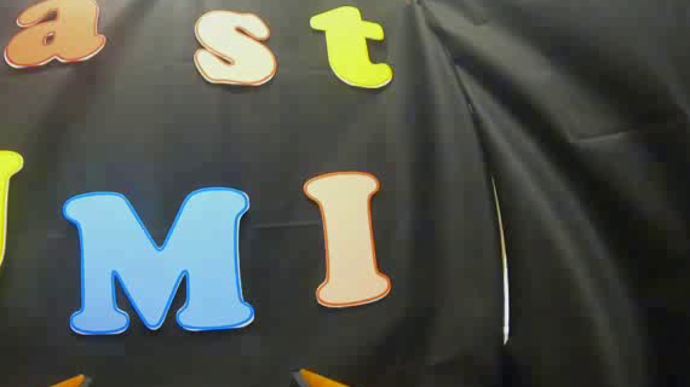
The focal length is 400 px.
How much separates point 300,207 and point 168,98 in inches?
13.86

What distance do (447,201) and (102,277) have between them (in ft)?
2.411

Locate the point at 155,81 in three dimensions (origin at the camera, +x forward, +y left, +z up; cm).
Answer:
(66.7, 35.3, 26.0)

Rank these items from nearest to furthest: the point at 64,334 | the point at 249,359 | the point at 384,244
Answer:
the point at 64,334, the point at 249,359, the point at 384,244

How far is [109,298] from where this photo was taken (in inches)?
22.12

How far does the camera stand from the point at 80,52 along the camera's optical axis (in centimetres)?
60.6

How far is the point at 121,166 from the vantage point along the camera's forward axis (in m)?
0.610

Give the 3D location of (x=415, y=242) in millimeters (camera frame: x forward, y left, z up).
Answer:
(838, -160, -115)

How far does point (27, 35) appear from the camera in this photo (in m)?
0.557

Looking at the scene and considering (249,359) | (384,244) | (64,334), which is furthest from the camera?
(384,244)

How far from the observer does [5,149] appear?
50.9 cm

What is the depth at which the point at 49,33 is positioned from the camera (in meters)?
0.581

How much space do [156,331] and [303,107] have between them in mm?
581

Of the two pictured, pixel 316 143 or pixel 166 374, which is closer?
pixel 166 374

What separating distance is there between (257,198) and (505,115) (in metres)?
0.629

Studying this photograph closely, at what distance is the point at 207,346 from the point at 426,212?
1.813ft

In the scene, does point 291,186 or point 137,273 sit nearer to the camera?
point 137,273

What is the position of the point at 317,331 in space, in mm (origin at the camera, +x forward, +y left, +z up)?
(719, 38, -304)

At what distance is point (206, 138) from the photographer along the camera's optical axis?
0.689m

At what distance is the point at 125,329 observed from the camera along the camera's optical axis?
22.27 inches

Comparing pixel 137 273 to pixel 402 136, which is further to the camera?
pixel 402 136

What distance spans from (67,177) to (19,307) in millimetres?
300

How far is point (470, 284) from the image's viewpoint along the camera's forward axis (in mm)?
850
